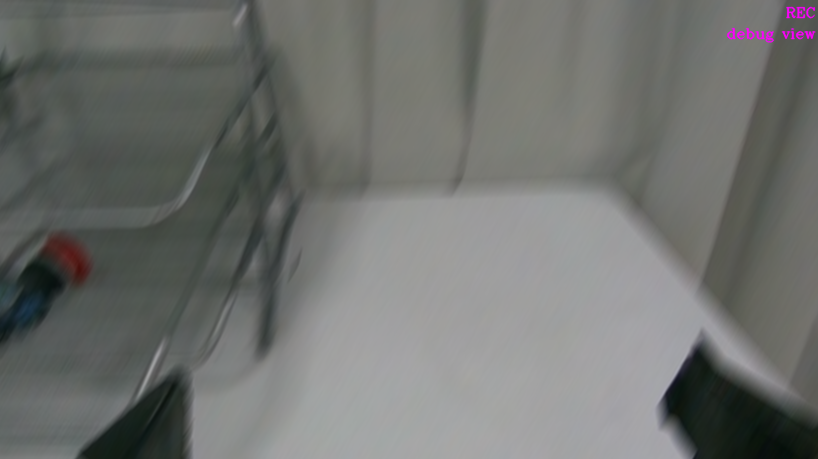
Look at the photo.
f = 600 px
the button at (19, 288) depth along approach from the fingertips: 24.4 centimetres
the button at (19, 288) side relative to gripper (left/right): left
